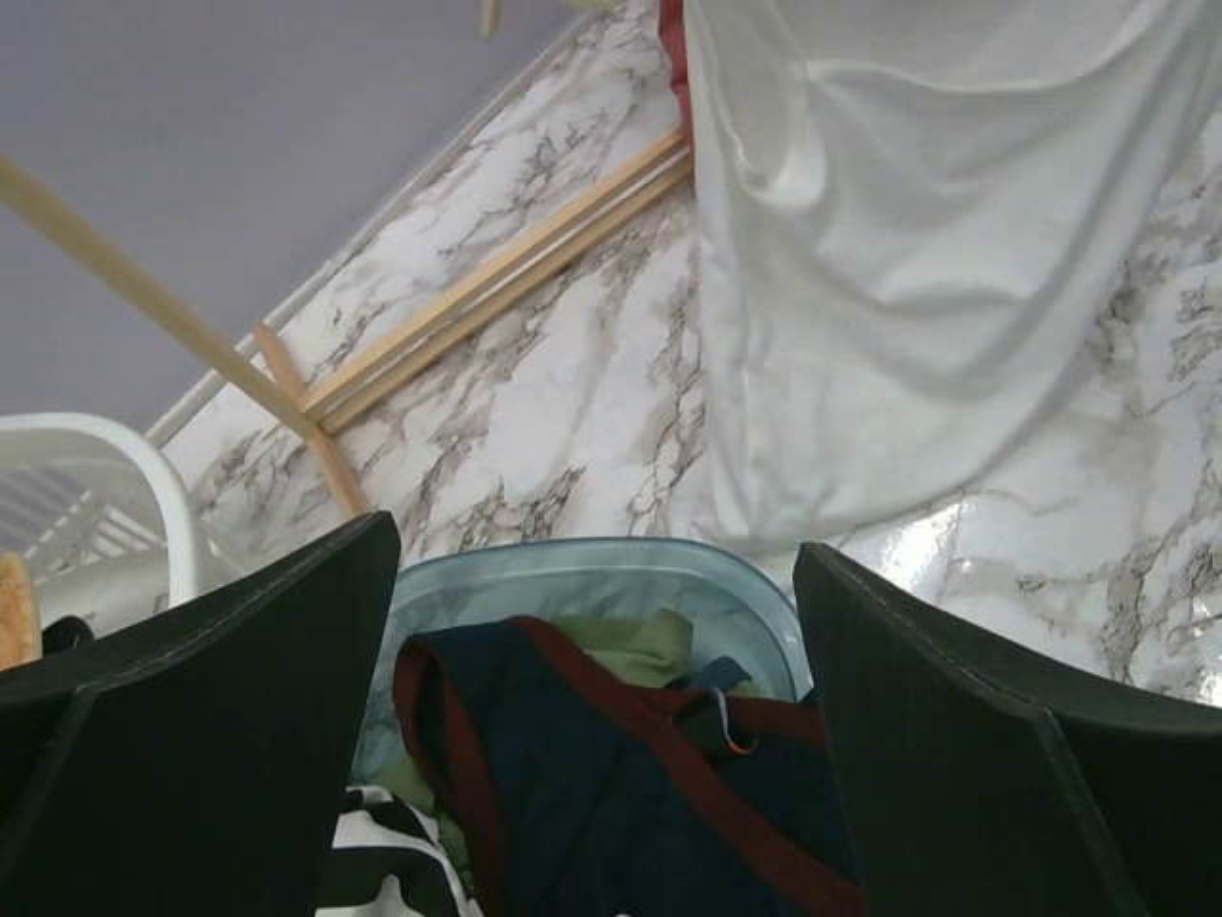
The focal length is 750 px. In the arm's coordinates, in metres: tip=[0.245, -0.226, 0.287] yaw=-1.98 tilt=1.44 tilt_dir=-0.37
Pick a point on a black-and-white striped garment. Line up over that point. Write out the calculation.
Black-and-white striped garment: at (388, 868)
Where the gripper would land: (725, 752)
Error right in the picture: about -0.115 m
Error up in the picture: about -0.044 m
Picture right, in the arm's axes = (cos(yaw), sin(yaw)) = (cos(-1.98), sin(-1.98)) = (-0.398, -0.917)
Picture up, in the arm's axes = (-sin(yaw), cos(yaw)) = (0.917, -0.398)
Move = error right * picture right + error up * picture up = -0.115 * (-0.398, -0.917) + (-0.044) * (0.917, -0.398) = (0.005, 0.123) m
Goal = tip + move = (0.245, -0.226) + (0.005, 0.123) = (0.250, -0.103) m
Distance to move = sqrt(0.005^2 + 0.123^2) = 0.123 m
Already lined up (within 0.02 m)? 0.123 >= 0.02, so no
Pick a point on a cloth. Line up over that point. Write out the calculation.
Cloth: at (592, 810)
Where the gripper would land: (725, 752)
Error right in the picture: about -0.063 m
Error up in the picture: about -0.018 m
Picture right, in the arm's axes = (cos(yaw), sin(yaw)) = (cos(-1.98), sin(-1.98)) = (-0.398, -0.917)
Picture up, in the arm's axes = (-sin(yaw), cos(yaw)) = (0.917, -0.398)
Move = error right * picture right + error up * picture up = -0.063 * (-0.398, -0.917) + (-0.018) * (0.917, -0.398) = (0.009, 0.065) m
Goal = tip + move = (0.245, -0.226) + (0.009, 0.065) = (0.254, -0.161) m
Distance to move = sqrt(0.009^2 + 0.065^2) = 0.066 m
Already lined up (within 0.02 m)? 0.066 >= 0.02, so no
